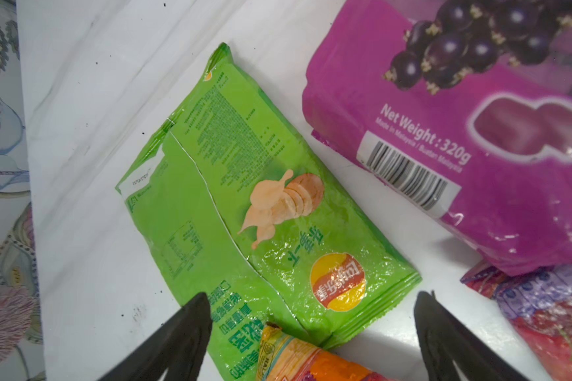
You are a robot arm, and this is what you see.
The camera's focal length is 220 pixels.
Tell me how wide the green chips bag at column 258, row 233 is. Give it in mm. I'd put it at 226 millimeters.
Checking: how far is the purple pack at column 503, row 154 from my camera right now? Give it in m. Roughly 0.084 meters from the viewpoint.
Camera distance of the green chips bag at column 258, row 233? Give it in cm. Roughly 15.9 centimeters from the viewpoint.
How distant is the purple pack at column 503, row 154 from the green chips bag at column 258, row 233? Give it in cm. Roughly 14.2 centimeters.
